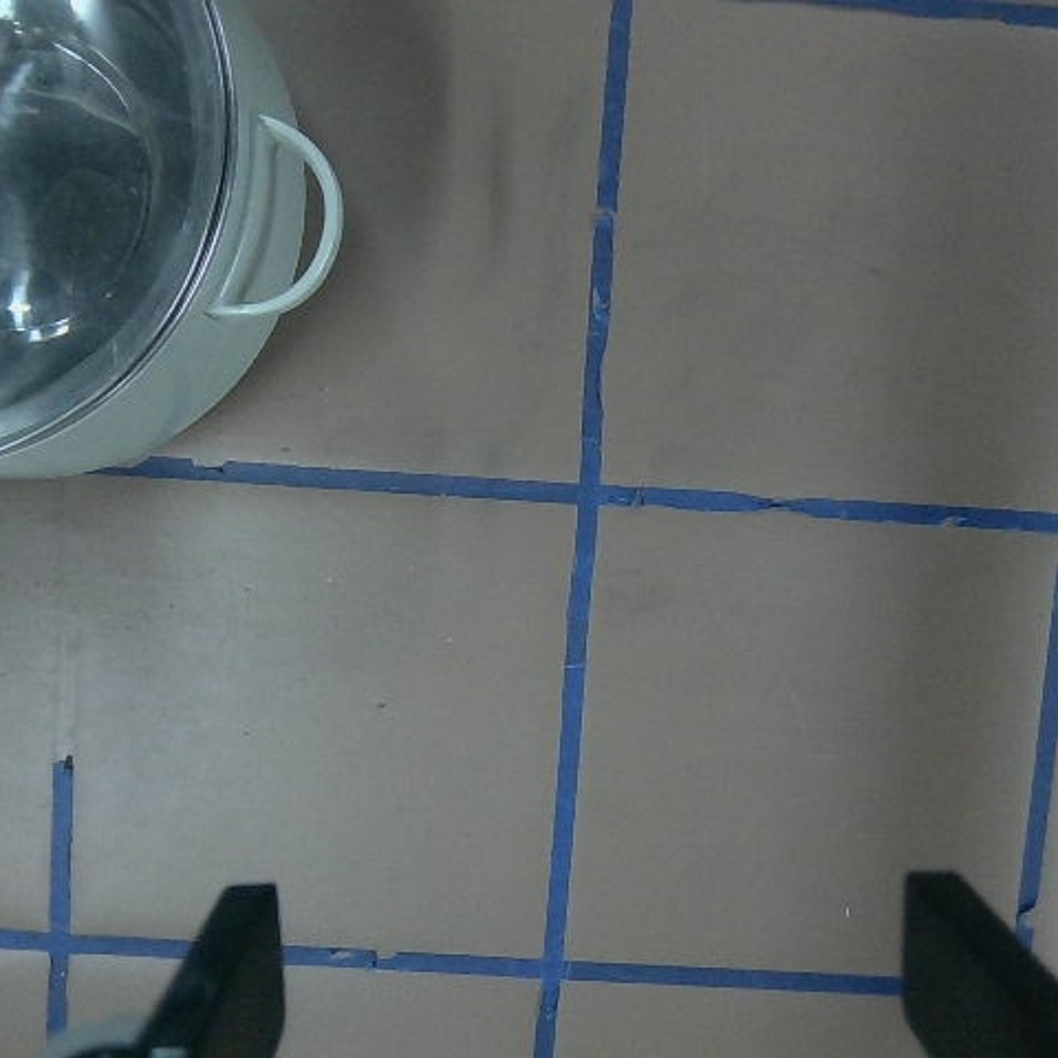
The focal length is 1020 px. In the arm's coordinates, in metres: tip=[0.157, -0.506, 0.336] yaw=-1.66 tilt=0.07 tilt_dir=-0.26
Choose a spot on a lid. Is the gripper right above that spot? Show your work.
Lid: at (16, 159)
Going straight down, the gripper lands at: (529, 633)
Offset right in the image ≈ -0.208 m
Offset up in the image ≈ 0.208 m
Image right, in the arm's axes = (cos(yaw), sin(yaw)) = (cos(-1.66), sin(-1.66)) = (-0.089, -0.996)
Image up, in the arm's axes = (-sin(yaw), cos(yaw)) = (0.996, -0.089)
Move = offset right × image right + offset up × image up = -0.208 × (-0.089, -0.996) + 0.208 × (0.996, -0.089) = (0.226, 0.189) m
New position = tip + move = (0.157, -0.506) + (0.226, 0.189) = (0.383, -0.317) m
Distance to move = √(0.226² + 0.189²) = 0.295 m
Lined up (within 0.02 m)? 0.295 ≥ 0.02, so no
